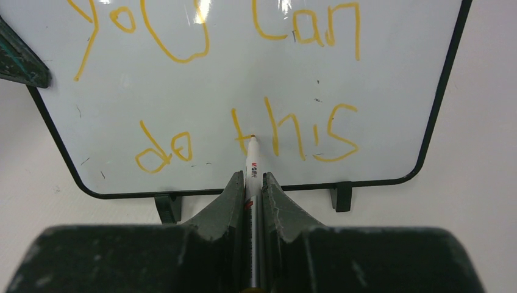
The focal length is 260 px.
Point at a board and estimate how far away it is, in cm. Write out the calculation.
Location: (185, 75)
Edges: (35, 99), (441, 99)
Size in pixels = 441 - 35 = 406 px
True size: about 29.6 cm
Depth = focal length * true size / size in pixels = 260 * 29.6 / 406 = 19.0 cm
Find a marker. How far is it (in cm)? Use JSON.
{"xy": [250, 273], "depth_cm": 8.3}
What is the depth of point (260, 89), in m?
0.187
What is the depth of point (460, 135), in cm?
28.3
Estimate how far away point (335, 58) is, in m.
0.176
